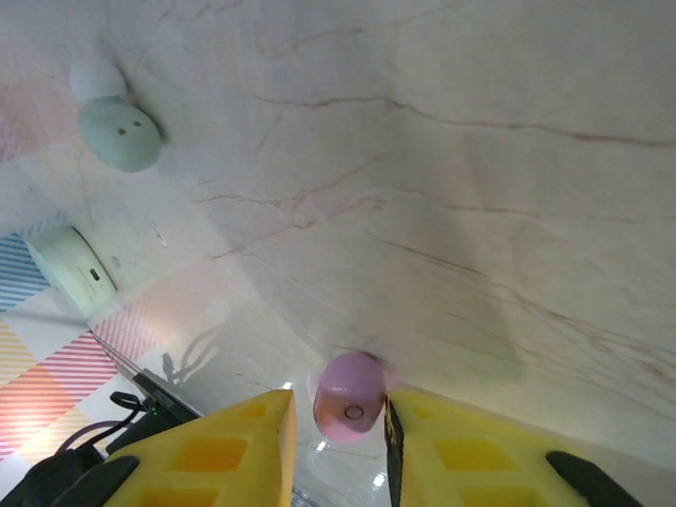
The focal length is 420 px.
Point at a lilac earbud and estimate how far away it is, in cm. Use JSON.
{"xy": [351, 390], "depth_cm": 8.9}
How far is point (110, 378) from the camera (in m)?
0.658
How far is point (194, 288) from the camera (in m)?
0.156
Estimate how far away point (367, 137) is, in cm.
6.1
